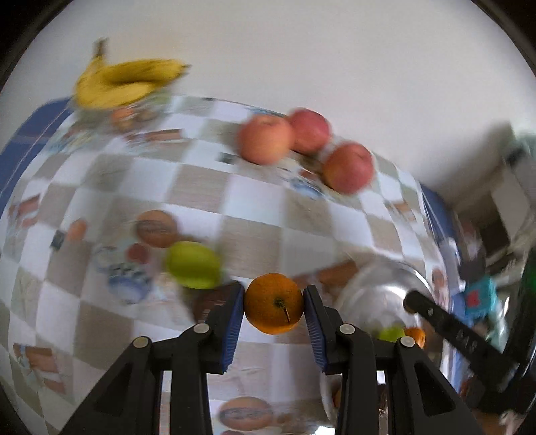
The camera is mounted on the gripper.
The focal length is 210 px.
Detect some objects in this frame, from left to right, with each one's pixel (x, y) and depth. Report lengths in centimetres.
1. green lime: [194, 265], 15.0 cm
2. red apple: [265, 139], 22.1 cm
3. red apple: [313, 132], 26.2 cm
4. red apple: [350, 168], 24.5 cm
5. metal bowl: [372, 301], 22.0 cm
6. green lime: [392, 334], 18.0 cm

